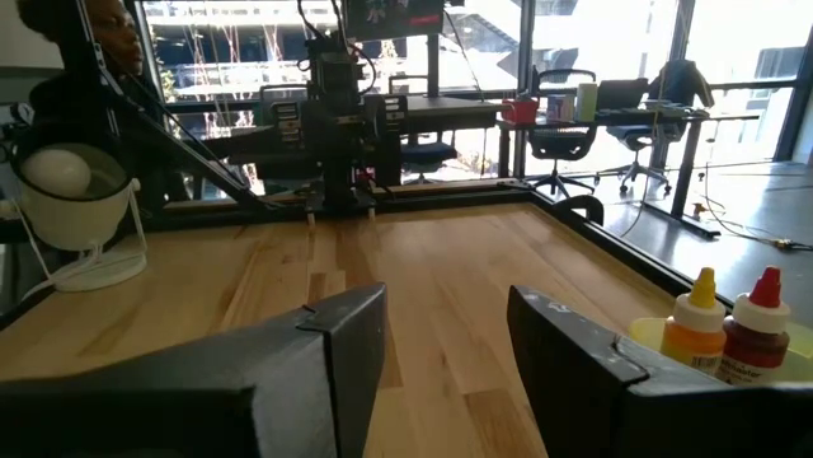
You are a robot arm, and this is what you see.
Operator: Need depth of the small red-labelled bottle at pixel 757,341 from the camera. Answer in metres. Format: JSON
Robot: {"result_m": 0.260}
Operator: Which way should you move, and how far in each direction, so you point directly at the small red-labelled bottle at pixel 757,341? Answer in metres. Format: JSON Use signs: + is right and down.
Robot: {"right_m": 0.207, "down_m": 0.102}
